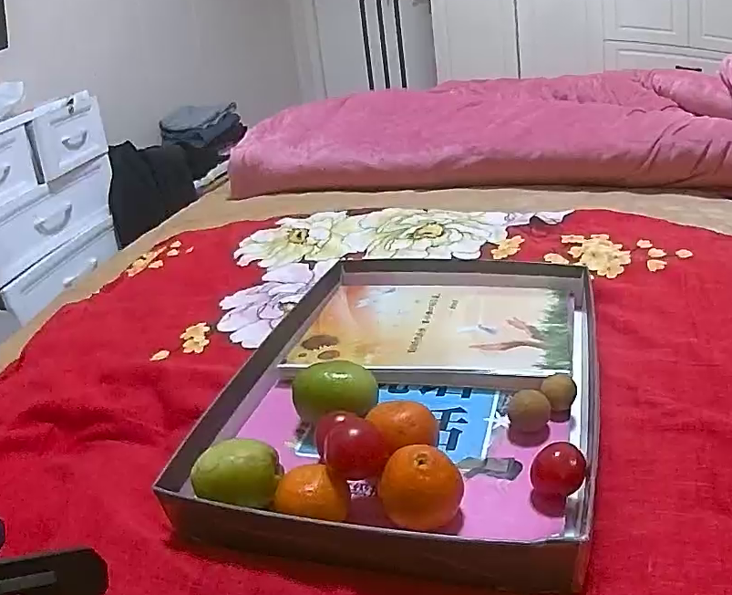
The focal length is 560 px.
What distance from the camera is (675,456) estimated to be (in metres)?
0.266

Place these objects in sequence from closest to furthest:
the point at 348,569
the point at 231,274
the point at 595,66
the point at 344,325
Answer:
the point at 348,569 → the point at 344,325 → the point at 231,274 → the point at 595,66

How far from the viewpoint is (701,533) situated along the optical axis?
216 millimetres

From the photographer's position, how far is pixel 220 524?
0.265 meters

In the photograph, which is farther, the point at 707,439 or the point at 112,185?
the point at 112,185

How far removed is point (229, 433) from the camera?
35.1 cm

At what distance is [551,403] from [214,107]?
2.392 meters

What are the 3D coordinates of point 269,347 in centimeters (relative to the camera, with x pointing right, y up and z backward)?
(-7.2, -3.5, -41.2)

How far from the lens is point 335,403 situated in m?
0.331

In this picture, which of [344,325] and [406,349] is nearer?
[406,349]

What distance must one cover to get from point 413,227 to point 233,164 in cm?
48.4

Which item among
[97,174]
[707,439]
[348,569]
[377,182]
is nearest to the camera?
[348,569]

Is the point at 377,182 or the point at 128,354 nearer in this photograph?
the point at 128,354

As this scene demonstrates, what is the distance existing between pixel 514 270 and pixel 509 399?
0.547 ft

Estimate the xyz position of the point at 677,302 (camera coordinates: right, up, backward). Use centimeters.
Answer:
(25.2, 0.7, -41.0)

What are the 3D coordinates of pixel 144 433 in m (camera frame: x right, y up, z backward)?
(-0.173, -0.093, -0.397)

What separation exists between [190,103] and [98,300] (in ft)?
7.226

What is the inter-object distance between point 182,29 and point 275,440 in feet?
8.757

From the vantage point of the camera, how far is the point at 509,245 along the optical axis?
0.557 m

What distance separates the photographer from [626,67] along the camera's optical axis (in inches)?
92.82

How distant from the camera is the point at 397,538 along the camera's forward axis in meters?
0.224

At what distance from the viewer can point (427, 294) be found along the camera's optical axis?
0.480 meters

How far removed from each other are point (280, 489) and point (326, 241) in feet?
1.318
